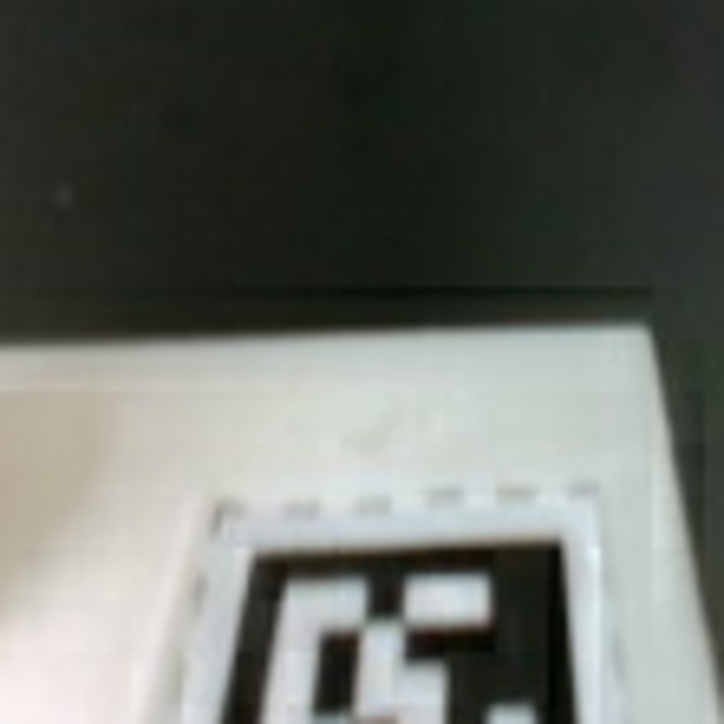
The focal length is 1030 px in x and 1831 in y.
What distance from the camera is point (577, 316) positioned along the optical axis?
0.437 feet

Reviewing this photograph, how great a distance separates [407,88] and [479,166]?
11mm

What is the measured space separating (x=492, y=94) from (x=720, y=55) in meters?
0.029

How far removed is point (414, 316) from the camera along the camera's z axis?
0.137 meters

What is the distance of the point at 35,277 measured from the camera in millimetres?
142

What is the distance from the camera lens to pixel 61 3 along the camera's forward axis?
133 mm

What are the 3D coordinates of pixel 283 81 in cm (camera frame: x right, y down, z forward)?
(-1.0, -2.0, 13.1)

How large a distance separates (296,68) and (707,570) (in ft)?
0.224

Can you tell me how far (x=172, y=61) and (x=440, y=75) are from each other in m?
0.033

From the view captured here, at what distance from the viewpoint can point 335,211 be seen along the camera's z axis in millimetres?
135

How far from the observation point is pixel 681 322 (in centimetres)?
13.2

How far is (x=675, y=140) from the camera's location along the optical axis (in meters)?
0.126

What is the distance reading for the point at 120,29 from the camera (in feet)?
0.435

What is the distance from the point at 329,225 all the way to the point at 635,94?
1.59 inches

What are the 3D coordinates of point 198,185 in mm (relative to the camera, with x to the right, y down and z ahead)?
(-21, -13, 136)

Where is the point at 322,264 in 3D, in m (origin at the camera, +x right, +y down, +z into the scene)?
(-0.005, -0.007, 0.137)

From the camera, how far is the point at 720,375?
13.3 centimetres
